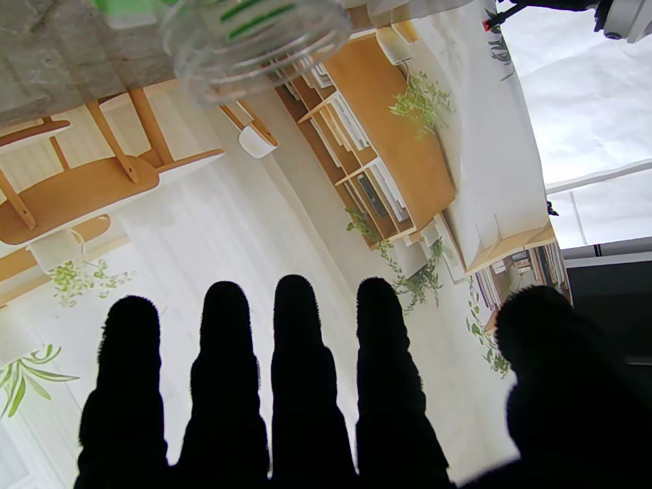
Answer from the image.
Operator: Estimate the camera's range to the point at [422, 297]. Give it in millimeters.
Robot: About 624 mm.
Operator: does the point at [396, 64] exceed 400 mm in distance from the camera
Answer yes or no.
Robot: Yes.
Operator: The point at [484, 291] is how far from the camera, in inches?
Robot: About 31.2 in.
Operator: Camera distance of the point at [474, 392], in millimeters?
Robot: About 688 mm.
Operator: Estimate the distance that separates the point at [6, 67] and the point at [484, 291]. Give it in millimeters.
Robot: About 815 mm.
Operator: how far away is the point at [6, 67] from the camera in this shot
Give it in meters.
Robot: About 0.292 m.
